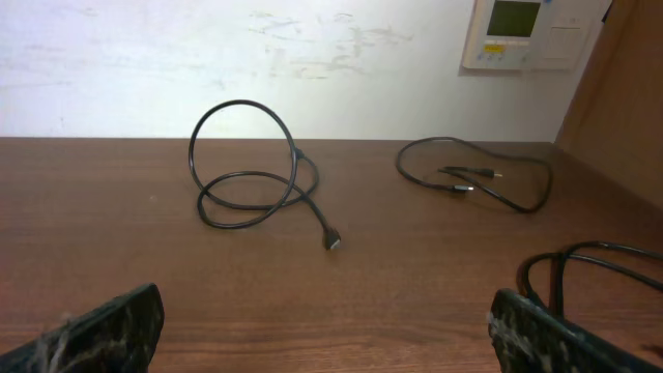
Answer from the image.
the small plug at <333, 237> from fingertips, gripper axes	Right: 0.3 cm; down: 13.7 cm; forward: 24.4 cm.
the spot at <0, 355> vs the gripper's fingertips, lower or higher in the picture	Lower.
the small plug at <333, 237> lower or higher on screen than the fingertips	Higher.
